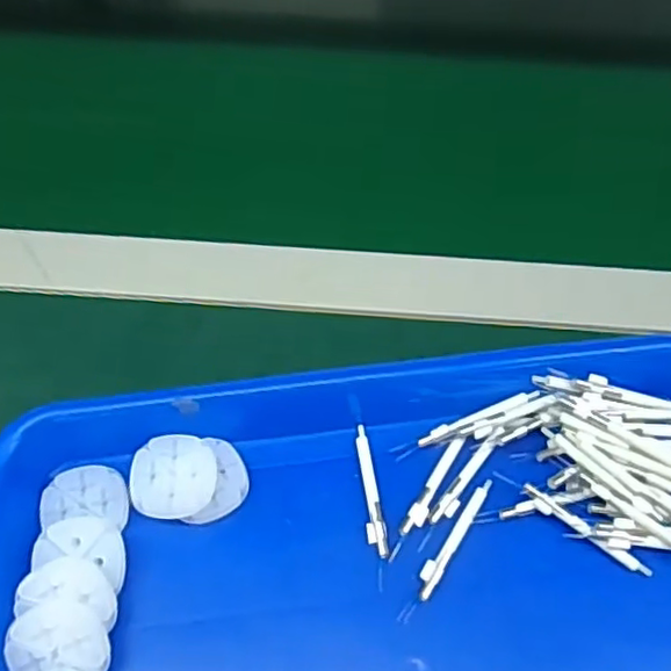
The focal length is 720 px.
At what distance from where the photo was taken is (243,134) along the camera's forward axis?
845 mm

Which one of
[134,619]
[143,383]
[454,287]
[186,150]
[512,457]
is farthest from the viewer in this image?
[186,150]

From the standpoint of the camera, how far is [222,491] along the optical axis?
0.30m

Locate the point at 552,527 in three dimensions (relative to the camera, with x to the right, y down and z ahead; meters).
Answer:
(0.091, 0.081, 0.302)

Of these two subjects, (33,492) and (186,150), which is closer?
(33,492)

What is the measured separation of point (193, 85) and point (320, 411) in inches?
23.24

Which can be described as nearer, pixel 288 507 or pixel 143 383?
pixel 288 507

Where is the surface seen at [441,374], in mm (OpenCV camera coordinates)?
(52, 19, 348)

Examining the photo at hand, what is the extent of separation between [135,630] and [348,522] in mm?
95

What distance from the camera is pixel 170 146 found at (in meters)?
0.82

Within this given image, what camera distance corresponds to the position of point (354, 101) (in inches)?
33.71

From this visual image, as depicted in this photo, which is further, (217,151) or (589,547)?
(217,151)

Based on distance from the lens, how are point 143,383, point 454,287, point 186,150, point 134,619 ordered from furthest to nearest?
point 186,150 → point 454,287 → point 143,383 → point 134,619

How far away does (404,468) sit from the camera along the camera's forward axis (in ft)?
1.04

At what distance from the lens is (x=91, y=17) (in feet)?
2.36

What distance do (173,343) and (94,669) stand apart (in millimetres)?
149

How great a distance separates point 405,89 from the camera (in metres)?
0.86

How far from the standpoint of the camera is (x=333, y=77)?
0.84 meters

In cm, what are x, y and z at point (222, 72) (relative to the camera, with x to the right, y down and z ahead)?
(-12.8, -29.8, 81.4)

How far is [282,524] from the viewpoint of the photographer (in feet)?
1.00

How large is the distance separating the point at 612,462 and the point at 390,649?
4.81 inches

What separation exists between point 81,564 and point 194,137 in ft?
2.10
